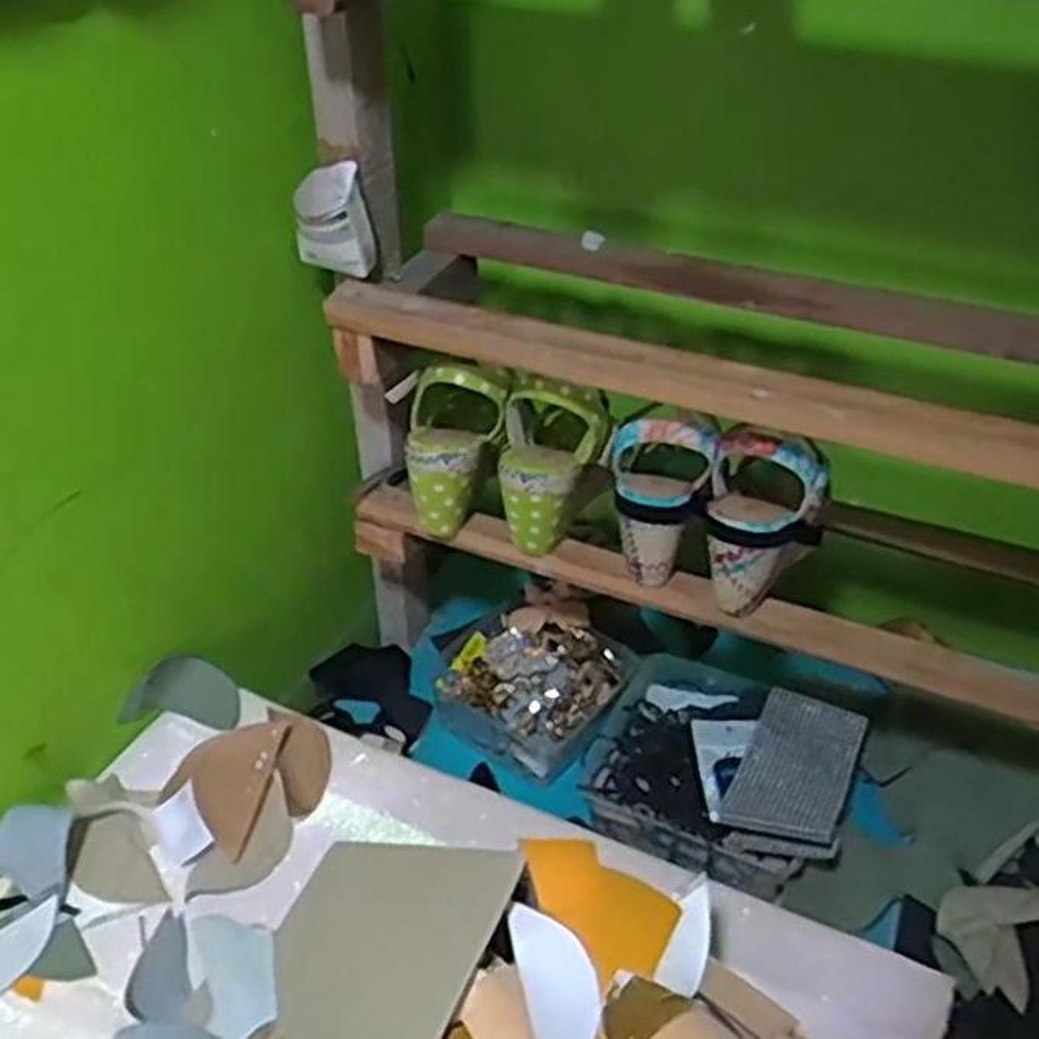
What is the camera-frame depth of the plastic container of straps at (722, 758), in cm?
88.0
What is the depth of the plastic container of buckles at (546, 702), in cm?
97.5
